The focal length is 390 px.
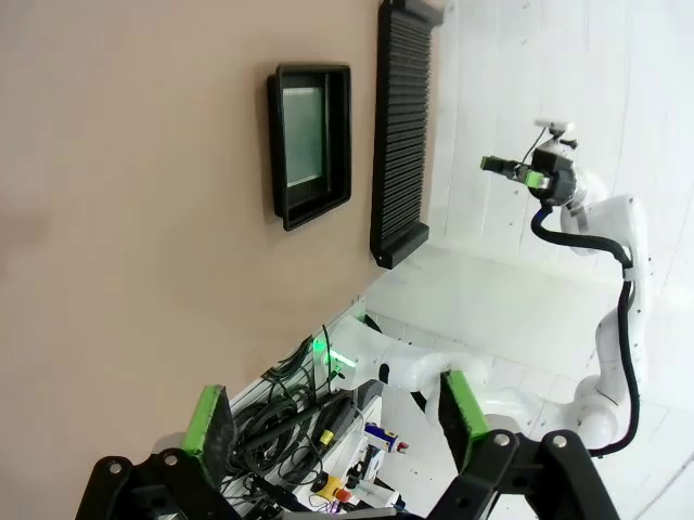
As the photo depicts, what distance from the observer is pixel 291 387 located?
86.1 cm

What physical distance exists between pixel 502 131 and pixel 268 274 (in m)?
1.494

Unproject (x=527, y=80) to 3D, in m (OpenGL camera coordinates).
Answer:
(0.791, 0.800, -1.446)

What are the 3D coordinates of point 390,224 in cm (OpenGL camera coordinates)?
(8.2, 7.2, -70.1)

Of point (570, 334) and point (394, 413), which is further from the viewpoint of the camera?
point (394, 413)

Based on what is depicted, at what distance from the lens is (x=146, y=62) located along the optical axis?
0.868 ft

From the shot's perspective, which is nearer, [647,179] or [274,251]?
[274,251]

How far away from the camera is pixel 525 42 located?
1382mm

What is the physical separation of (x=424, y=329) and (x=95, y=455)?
1.961 meters

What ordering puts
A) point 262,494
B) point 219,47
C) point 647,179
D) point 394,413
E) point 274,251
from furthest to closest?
point 394,413 → point 647,179 → point 262,494 → point 274,251 → point 219,47

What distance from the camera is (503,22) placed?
1.393m

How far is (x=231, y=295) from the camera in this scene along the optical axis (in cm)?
43.4

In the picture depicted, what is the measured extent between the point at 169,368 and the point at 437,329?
1.860 m

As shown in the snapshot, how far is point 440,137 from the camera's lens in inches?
68.92

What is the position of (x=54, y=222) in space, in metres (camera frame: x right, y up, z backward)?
(-0.221, 0.032, -0.239)

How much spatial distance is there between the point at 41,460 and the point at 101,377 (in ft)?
0.359

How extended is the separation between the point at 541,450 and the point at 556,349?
6.425ft

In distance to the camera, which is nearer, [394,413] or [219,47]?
[219,47]

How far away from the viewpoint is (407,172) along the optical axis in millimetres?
709

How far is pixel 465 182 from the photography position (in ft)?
5.778

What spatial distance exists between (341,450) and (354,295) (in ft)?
2.005

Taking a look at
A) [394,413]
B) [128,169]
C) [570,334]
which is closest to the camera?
[128,169]

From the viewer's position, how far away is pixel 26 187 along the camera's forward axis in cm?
21.1
